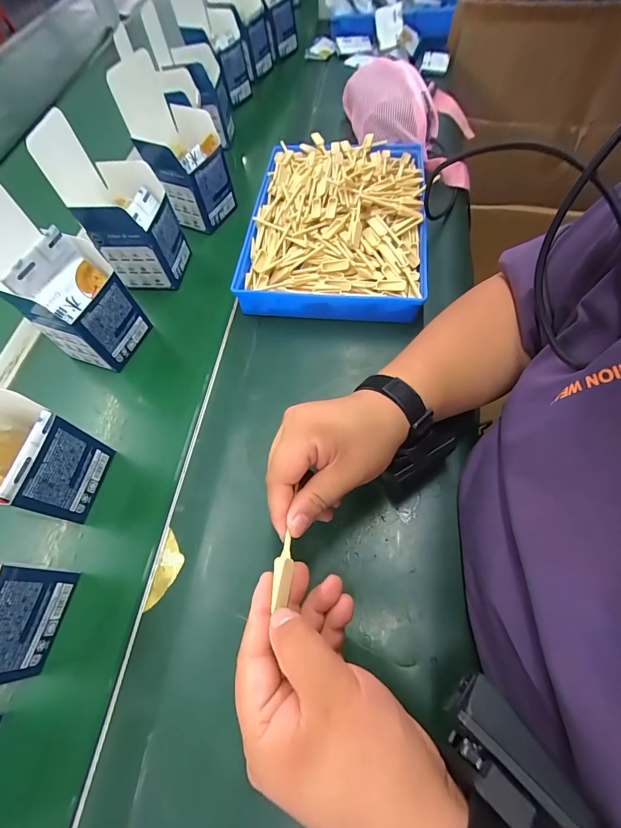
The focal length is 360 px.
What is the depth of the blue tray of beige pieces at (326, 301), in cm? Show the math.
Edge pixels: (232, 278), (428, 278)
Actual size ~ 26.9 cm
Size in pixels = 428 - 232 = 196 px
Depth = focal length * actual size / size in pixels = 360 * 26.9 / 196 = 49.4 cm
